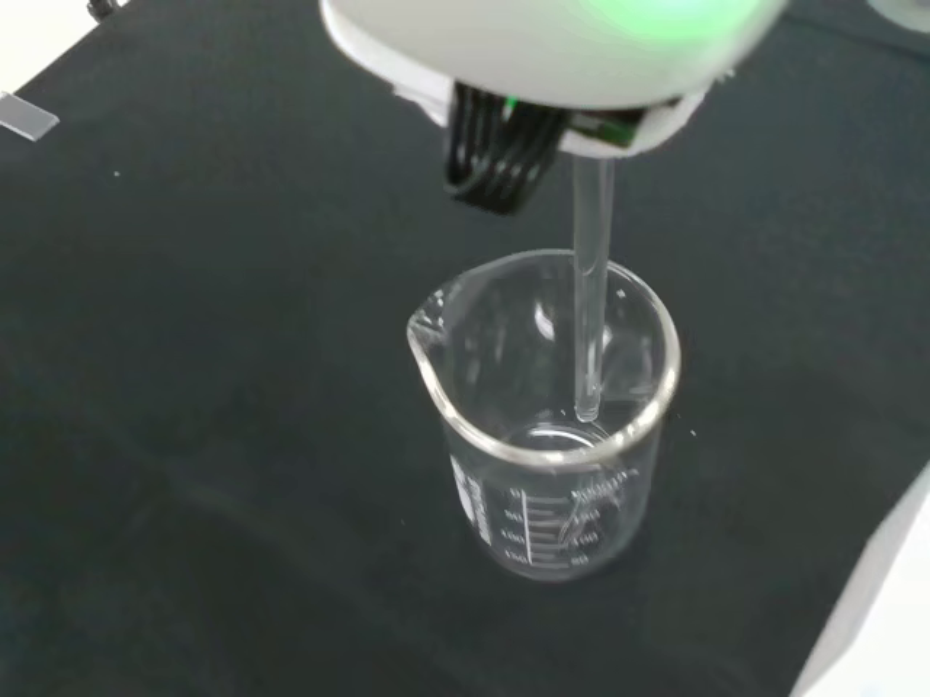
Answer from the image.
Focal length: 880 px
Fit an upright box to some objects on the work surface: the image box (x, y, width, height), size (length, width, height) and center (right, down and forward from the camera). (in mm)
1. clear glass beaker: [408, 250, 272, 331], [66, 65, 98], [26, 27, 274] mm

